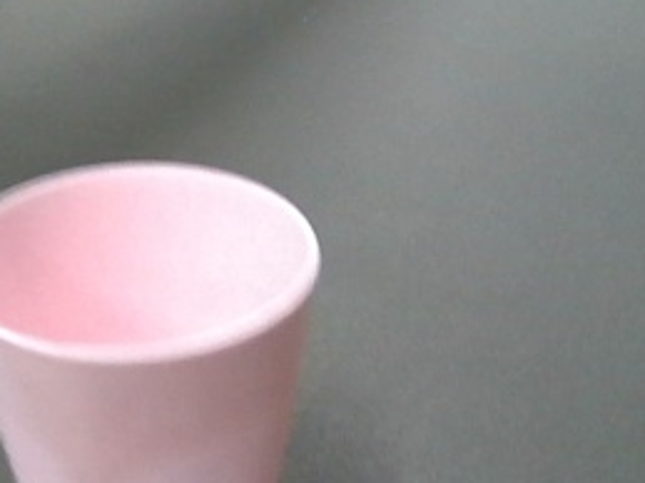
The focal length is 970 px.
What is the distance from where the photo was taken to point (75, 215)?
0.727 feet

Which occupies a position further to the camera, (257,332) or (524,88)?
(524,88)

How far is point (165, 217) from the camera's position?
0.229 metres

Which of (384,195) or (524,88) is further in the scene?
(524,88)

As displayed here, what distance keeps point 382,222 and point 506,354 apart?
94mm

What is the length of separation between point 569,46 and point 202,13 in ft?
0.735

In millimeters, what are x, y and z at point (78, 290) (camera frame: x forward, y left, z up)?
(227, 58, -12)

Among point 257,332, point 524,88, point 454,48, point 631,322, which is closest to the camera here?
point 257,332

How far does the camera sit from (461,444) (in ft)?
0.886

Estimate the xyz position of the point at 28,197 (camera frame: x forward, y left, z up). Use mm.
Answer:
(211, 65, 10)

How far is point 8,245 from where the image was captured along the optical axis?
0.676 feet

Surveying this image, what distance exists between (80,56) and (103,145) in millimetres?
124

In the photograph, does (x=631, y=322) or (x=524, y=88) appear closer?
(x=631, y=322)

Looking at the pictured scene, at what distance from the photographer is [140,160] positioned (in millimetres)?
426

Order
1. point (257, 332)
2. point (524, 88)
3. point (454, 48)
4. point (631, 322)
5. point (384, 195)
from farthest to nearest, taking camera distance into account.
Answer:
point (454, 48) → point (524, 88) → point (384, 195) → point (631, 322) → point (257, 332)

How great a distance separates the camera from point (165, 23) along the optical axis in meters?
0.598

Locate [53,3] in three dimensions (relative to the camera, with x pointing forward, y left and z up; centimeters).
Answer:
(62.8, 17.5, 15.4)

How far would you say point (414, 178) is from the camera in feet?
1.375

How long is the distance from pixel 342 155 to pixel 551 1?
29.4cm

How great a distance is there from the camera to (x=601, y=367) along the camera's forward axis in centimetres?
30.5

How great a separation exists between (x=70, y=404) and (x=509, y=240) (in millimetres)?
236

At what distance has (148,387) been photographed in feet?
0.558

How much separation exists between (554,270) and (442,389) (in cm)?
8.7
